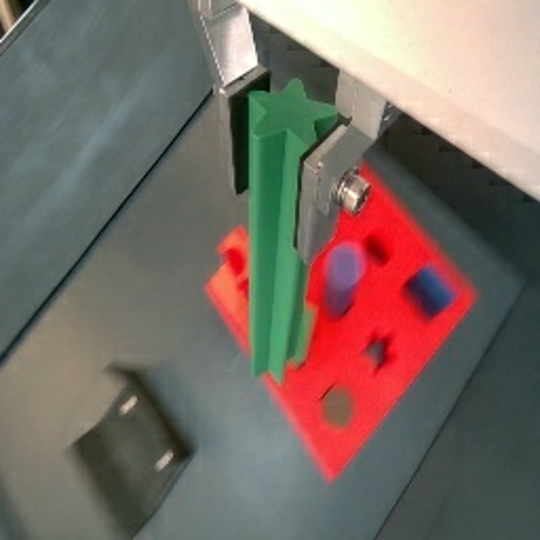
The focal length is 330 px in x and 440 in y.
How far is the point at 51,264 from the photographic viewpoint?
49.3 centimetres

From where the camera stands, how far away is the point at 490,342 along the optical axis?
41.2 centimetres

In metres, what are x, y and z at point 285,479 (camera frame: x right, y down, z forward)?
(0.027, 0.197, 0.408)

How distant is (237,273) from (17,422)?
37.8cm

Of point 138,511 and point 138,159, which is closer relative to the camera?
point 138,511

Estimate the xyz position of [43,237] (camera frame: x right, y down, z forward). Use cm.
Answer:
(-32.6, -3.6, 48.2)

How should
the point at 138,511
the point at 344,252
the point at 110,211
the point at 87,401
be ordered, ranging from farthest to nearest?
the point at 110,211
the point at 87,401
the point at 138,511
the point at 344,252

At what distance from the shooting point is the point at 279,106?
0.127 m

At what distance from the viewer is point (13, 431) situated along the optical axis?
0.467 m

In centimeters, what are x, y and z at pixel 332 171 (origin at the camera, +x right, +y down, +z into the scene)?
(2.2, -2.3, 10.4)

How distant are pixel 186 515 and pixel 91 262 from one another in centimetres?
31.1

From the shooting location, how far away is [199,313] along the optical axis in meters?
0.470

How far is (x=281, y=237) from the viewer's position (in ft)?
0.498

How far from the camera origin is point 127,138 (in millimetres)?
505

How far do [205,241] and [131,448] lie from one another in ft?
0.771

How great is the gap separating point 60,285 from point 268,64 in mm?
430

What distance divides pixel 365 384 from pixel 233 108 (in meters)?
0.312

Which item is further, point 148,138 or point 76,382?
point 148,138

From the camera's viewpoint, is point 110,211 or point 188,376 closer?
point 188,376

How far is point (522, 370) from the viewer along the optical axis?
36.9 centimetres

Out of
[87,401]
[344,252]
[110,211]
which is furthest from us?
[110,211]

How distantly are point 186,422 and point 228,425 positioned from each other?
2.27 inches

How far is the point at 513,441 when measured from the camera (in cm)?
33.9
